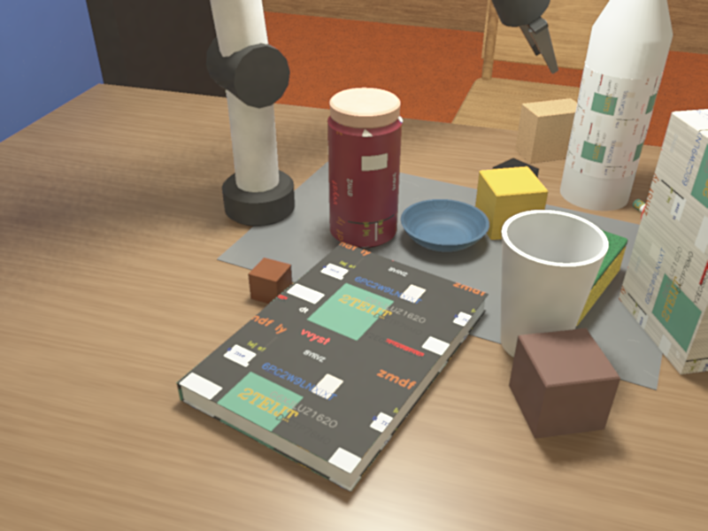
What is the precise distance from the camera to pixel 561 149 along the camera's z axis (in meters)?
0.847

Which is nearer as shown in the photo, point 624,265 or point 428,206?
point 624,265

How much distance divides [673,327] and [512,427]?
162 mm

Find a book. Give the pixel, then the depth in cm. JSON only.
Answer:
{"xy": [336, 360], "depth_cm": 52.4}

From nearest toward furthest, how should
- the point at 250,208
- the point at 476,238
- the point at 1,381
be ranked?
the point at 1,381
the point at 476,238
the point at 250,208

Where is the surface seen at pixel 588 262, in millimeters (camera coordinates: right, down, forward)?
(167, -2, 483)

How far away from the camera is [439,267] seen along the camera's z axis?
2.167ft

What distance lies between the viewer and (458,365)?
55.0 cm

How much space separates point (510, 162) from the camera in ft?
2.514

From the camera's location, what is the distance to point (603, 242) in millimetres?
506

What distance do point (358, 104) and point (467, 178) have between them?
24.0cm

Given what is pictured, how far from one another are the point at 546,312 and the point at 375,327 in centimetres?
13.6

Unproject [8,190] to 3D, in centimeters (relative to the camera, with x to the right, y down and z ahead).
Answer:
(-40.2, -8.7, 78.7)

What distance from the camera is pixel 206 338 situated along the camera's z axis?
57.6cm

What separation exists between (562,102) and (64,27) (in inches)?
27.75

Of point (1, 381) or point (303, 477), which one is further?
point (1, 381)

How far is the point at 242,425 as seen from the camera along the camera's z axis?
487 millimetres

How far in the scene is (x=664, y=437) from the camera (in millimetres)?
489
